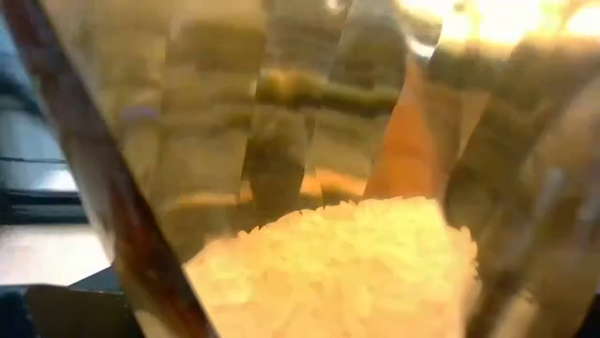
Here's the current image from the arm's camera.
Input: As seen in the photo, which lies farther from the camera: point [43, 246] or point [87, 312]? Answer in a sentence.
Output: Depth comparison of point [43, 246] and point [87, 312]: the farther is point [43, 246].
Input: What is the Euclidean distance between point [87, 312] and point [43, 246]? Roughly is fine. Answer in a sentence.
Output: The real-world distance between point [87, 312] and point [43, 246] is approximately 495 mm.
